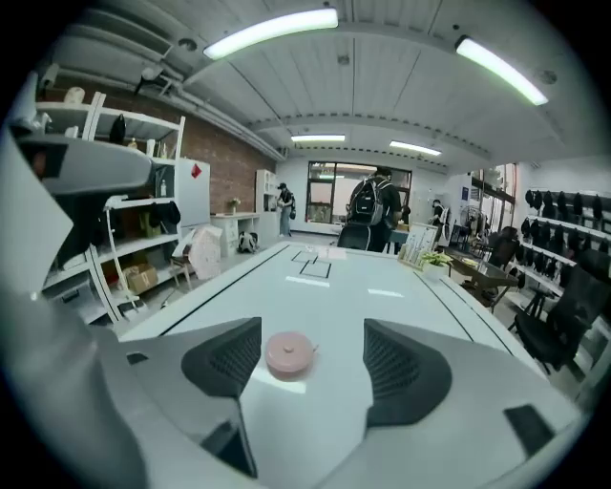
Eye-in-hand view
- In three-dimensional space, how far apart are pixel (312,227) and pixel (200,288)?
- roughly 4.9 metres
- What's farther from the viewpoint: pixel (196,243) or pixel (312,227)?
- pixel (312,227)
- In this picture, how far from the camera is pixel (188,150)?
- roughly 1.7 metres
